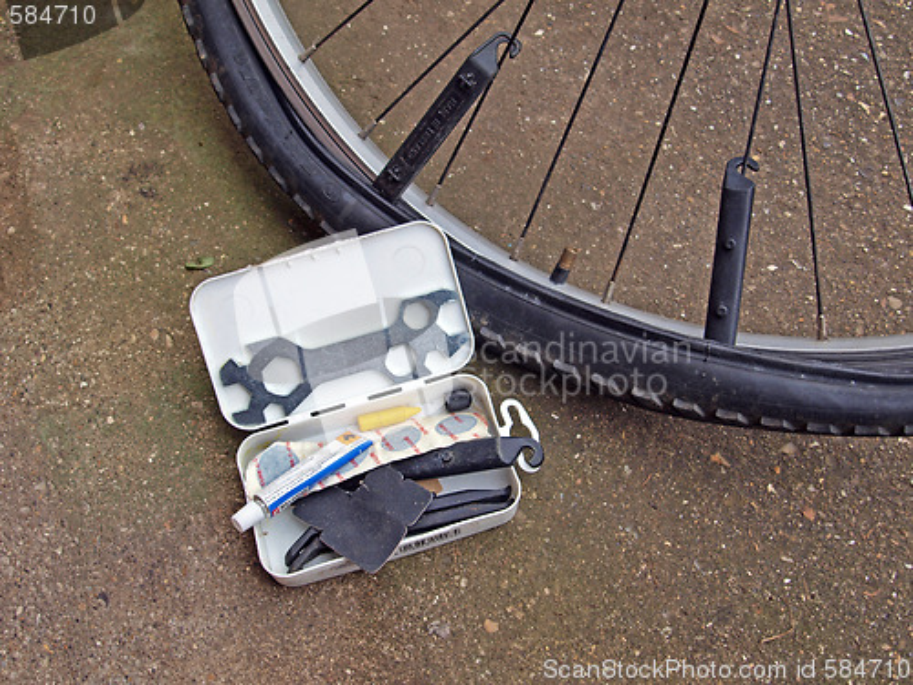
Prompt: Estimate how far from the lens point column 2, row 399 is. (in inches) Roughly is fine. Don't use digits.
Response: Twenty-six inches.

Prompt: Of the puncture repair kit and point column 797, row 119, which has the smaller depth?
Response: The puncture repair kit.

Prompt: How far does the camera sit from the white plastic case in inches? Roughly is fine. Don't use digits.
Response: Twenty-six inches.

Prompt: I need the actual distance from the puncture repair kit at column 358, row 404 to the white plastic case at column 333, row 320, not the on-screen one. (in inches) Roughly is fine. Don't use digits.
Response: Two inches.

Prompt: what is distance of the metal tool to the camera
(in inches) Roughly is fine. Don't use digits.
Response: Twenty-six inches.

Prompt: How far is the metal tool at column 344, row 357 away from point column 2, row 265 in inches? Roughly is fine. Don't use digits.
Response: Eight inches.

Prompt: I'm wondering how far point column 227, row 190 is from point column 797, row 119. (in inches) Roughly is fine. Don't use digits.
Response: Fourteen inches.

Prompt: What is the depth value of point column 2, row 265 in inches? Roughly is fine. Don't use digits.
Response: Twenty-seven inches.

